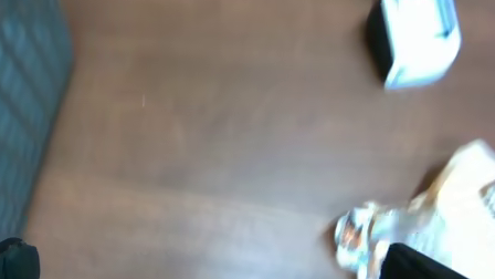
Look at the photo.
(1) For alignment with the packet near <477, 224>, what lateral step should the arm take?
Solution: 11.0 in right
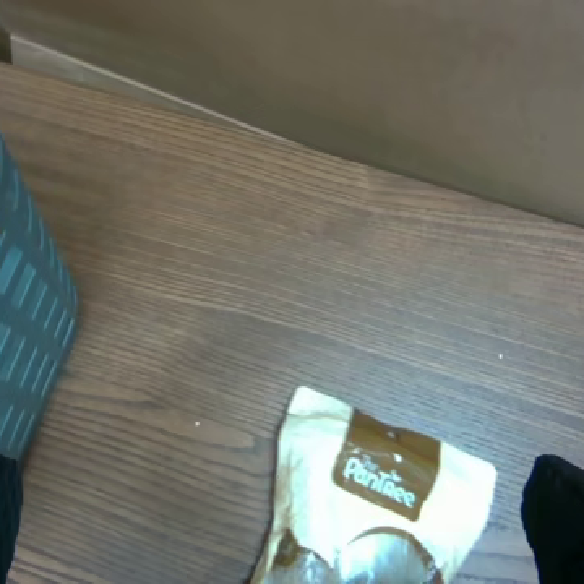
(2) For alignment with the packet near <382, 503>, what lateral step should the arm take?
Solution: 3.1 in right
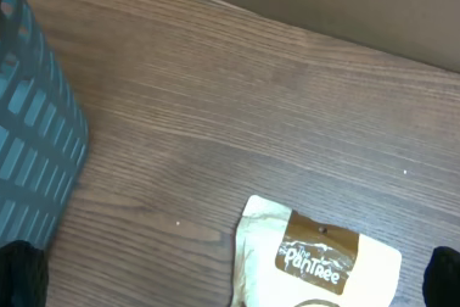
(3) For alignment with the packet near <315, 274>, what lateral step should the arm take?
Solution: 3.0 in right
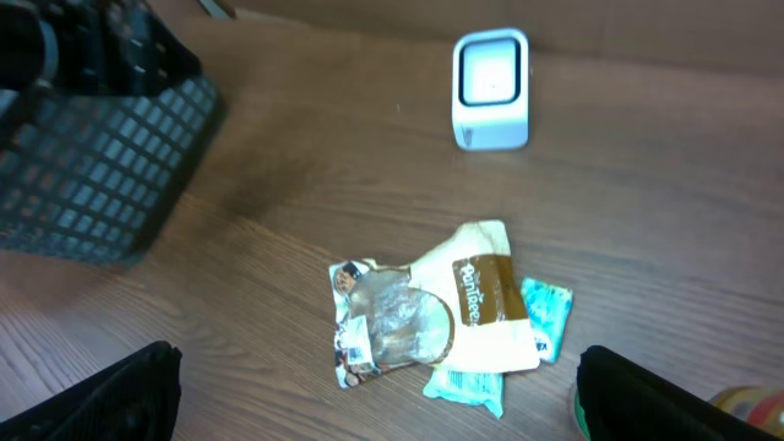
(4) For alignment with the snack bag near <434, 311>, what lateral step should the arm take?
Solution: 1.8 in right
